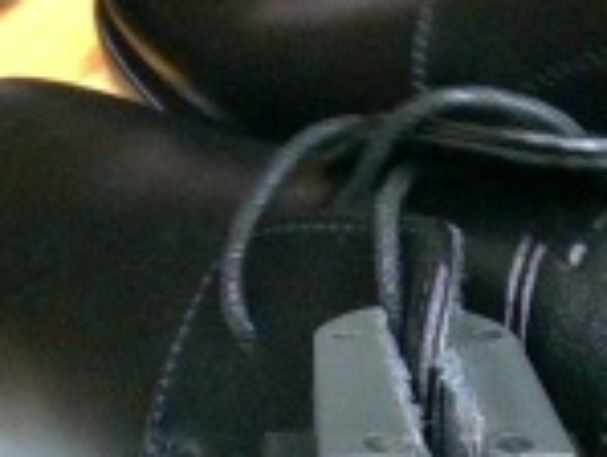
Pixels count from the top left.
point column 99, row 328 depth	163 millimeters
farther item, point column 217, row 112 vs point column 568, row 357	point column 217, row 112
3D distance between point column 568, row 51 and point column 99, row 328	97 millimeters
lens-to-point column 274, row 193 distance	155 millimeters
